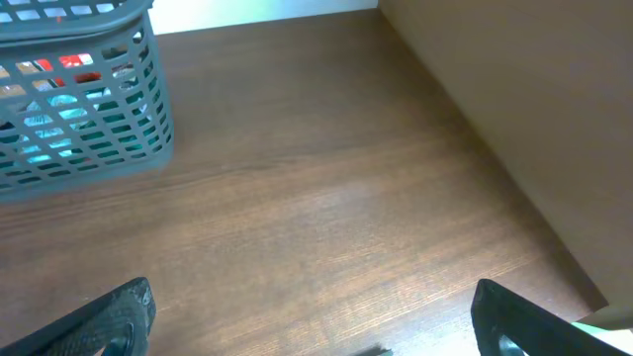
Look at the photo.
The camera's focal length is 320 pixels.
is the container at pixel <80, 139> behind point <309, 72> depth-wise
no

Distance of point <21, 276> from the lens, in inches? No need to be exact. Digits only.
17

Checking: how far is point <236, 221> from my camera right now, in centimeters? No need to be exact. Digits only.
50

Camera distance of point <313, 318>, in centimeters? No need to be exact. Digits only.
43

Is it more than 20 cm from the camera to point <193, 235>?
yes

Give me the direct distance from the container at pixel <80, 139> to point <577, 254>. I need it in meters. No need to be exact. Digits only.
0.75

